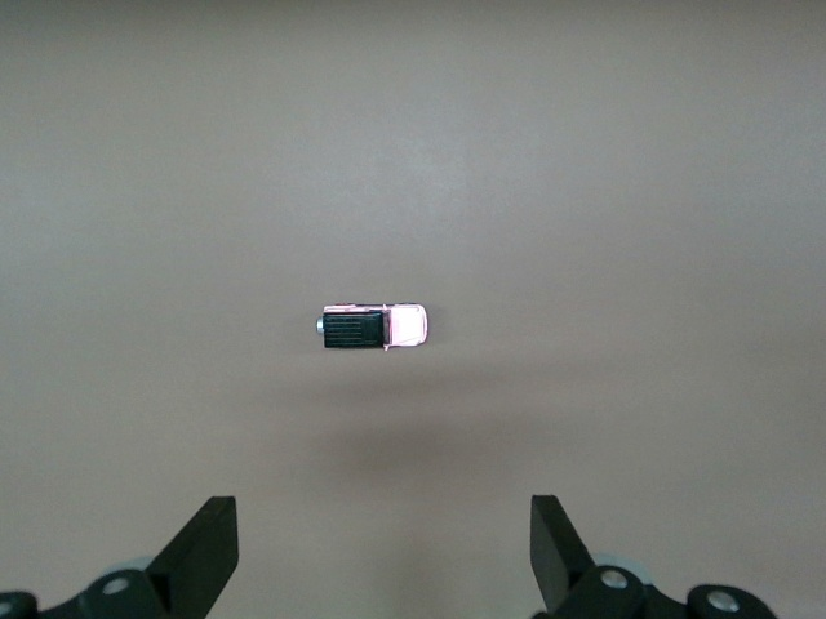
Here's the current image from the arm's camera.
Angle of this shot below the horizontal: 83 degrees
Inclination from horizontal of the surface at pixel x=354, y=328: 2 degrees
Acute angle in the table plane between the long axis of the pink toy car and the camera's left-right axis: 0 degrees
